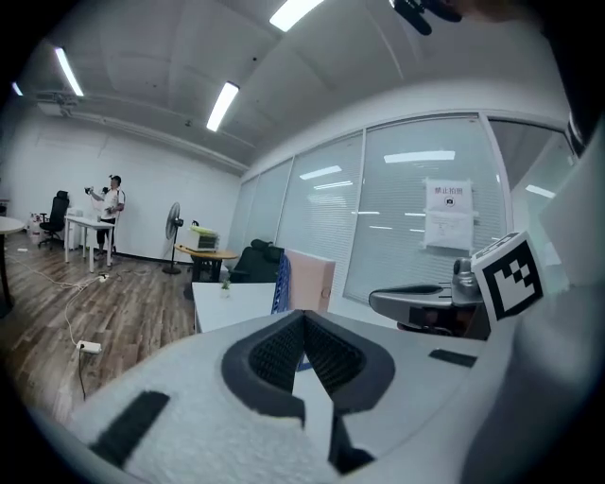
Please give distance of the spot at pixel <330, 251> from the spot at pixel <242, 115>.
1. 3.61m 2. 1.86m
Answer: 1
What's the camera's distance to the spot at pixel <246, 229>?
1. 2.74m 2. 4.97m 3. 9.02m 4. 16.38m
Answer: 1
Does the spot at pixel <242, 115> or the spot at pixel <247, 267> sit farther from the camera?
1. the spot at pixel <247, 267> 2. the spot at pixel <242, 115>
Answer: 2
What's the camera depth reading for the spot at pixel <251, 155>?
1. 3.54m 2. 2.30m 3. 8.34m 4. 5.43m
Answer: 1
